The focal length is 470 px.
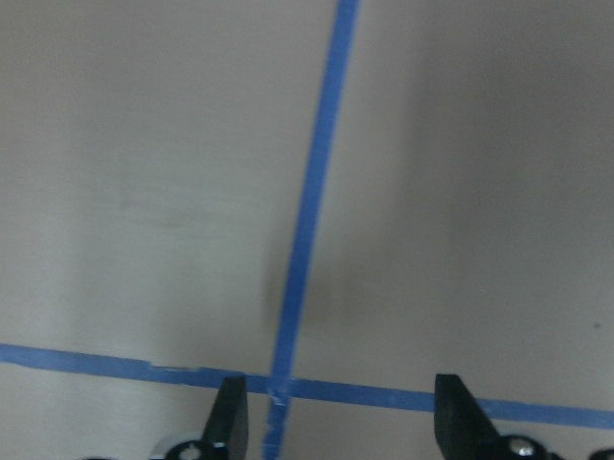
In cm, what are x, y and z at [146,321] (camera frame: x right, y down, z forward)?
(-7.8, 4.4, 23.0)

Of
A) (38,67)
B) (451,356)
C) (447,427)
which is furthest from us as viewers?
(451,356)

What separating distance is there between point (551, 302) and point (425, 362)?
0.232 feet

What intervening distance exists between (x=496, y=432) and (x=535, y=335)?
5.59 inches

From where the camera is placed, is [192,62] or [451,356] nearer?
[192,62]

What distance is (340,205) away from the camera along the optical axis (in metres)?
0.229

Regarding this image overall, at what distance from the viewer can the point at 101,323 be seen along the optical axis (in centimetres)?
22.9

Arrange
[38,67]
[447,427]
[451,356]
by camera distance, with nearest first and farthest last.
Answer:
[447,427] < [38,67] < [451,356]

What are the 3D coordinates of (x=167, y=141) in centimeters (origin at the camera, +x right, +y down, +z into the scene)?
(-6.6, -4.1, 22.1)

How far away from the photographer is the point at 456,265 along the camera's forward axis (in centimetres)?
23.5

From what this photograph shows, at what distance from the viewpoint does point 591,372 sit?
9.65 inches

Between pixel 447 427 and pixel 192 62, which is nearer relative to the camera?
pixel 447 427

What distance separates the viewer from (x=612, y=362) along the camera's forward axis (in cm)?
24.5

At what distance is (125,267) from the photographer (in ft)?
0.743

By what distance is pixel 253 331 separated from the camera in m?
0.233

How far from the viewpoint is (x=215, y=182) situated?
0.736ft

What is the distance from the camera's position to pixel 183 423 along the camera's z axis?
23.6 cm

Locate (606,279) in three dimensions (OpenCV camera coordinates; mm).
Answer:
(152, 25, 240)

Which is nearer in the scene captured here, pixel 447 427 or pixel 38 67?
pixel 447 427

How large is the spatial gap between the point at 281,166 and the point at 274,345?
8.8 cm

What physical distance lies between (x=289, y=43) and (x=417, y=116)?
7.0cm

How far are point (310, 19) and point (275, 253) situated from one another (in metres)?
0.111

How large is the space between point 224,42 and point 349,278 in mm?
126
